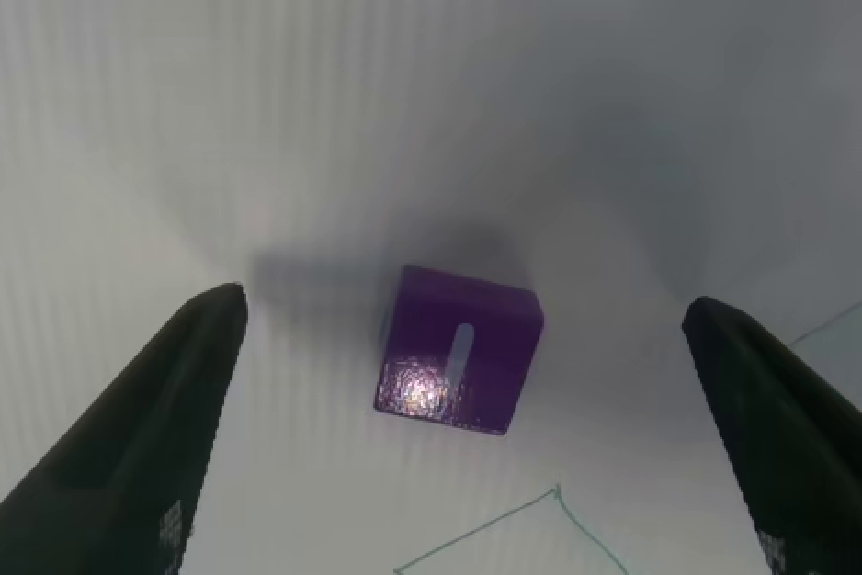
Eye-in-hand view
Q1. Set the gripper width for the purple block: how wide is it in mm? No need to be exact. Format: JSON
A1. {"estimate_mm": 29}

Q2. Depth estimate for the green drawn square located at (526,570), please. I need it in mm. No need to be exact. Format: JSON
A2. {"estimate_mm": 166}

Q3. Tell me the distance between the purple block located at (465,322) and the green drawn square located at (526,570). I need it in mm. No need to be exact. Format: JSON
A3. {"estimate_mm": 86}

